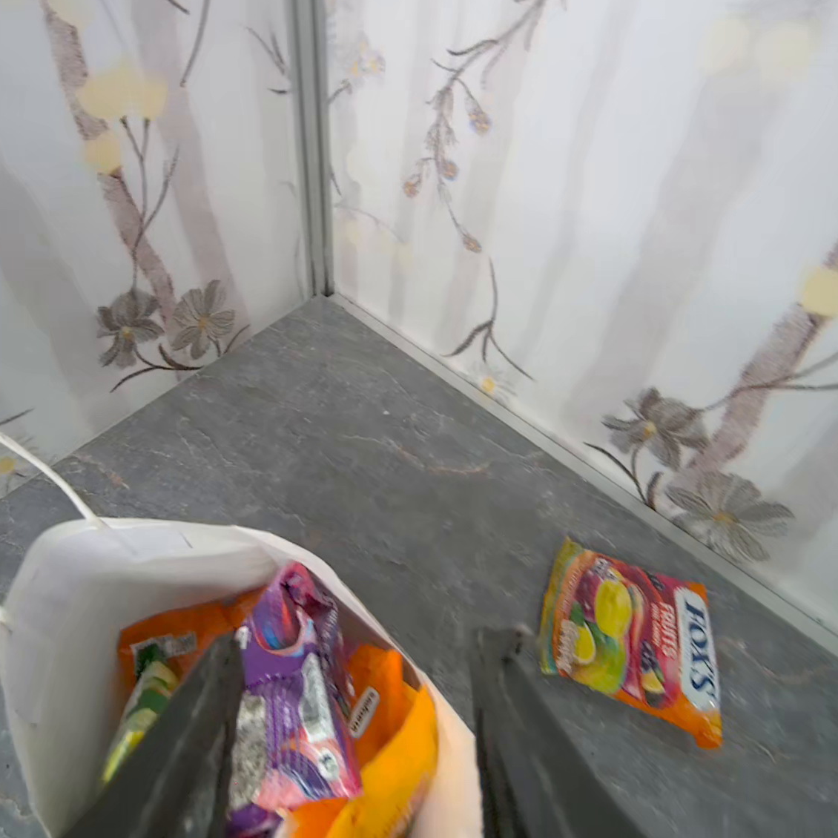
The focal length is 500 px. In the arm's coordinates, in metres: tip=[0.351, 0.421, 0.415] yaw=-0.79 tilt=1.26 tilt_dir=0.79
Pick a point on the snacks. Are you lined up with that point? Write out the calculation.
Snacks: at (299, 687)
Where the gripper would land, going straight down: (353, 820)
Error right in the image ≈ -0.026 m
Error up in the image ≈ 0.046 m
Image right, in the arm's axes = (cos(yaw), sin(yaw)) = (cos(-0.79), sin(-0.79)) = (0.704, -0.710)
Image up, in the arm's axes = (-sin(yaw), cos(yaw)) = (0.710, 0.704)
Move = error right × image right + error up × image up = -0.026 × (0.704, -0.710) + 0.046 × (0.710, 0.704) = (0.014, 0.051) m
New position = tip + move = (0.351, 0.421) + (0.014, 0.051) = (0.365, 0.472) m
Length of the move = √(0.014² + 0.051²) = 0.053 m
Lined up (within 0.02 m)? 0.053 ≥ 0.02, so no
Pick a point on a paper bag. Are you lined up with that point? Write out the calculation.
Paper bag: at (53, 605)
Where the gripper would land, going straight down: (353, 820)
Error right in the image ≈ -0.157 m
Error up in the image ≈ 0.076 m
Image right, in the arm's axes = (cos(yaw), sin(yaw)) = (cos(-0.79), sin(-0.79)) = (0.704, -0.710)
Image up, in the arm's axes = (-sin(yaw), cos(yaw)) = (0.710, 0.704)
Move = error right × image right + error up × image up = -0.157 × (0.704, -0.710) + 0.076 × (0.710, 0.704) = (-0.057, 0.165) m
New position = tip + move = (0.351, 0.421) + (-0.057, 0.165) = (0.294, 0.586) m
Length of the move = √((-0.057)² + 0.165²) = 0.175 m
Lined up (within 0.02 m)? 0.175 ≥ 0.02, so no
